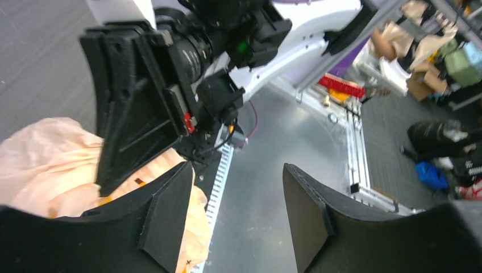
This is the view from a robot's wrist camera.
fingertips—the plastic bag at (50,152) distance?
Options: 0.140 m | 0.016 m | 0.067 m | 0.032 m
0.140 m
